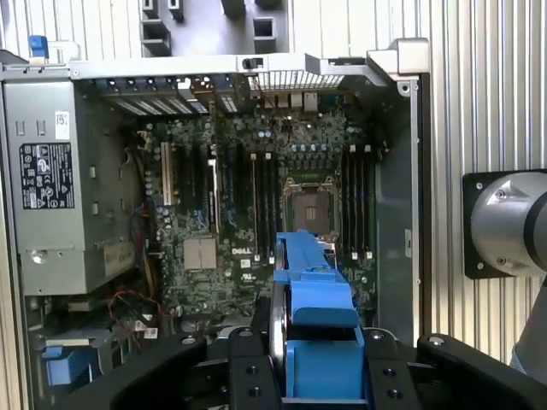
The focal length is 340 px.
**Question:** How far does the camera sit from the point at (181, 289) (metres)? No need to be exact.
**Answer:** 0.48 metres

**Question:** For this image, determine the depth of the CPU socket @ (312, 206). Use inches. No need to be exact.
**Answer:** 19 inches

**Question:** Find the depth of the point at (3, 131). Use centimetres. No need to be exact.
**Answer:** 32 centimetres

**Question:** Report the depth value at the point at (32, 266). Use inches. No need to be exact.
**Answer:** 13 inches

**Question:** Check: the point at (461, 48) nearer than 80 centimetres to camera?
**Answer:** yes

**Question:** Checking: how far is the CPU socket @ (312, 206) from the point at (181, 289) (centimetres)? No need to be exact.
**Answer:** 22 centimetres

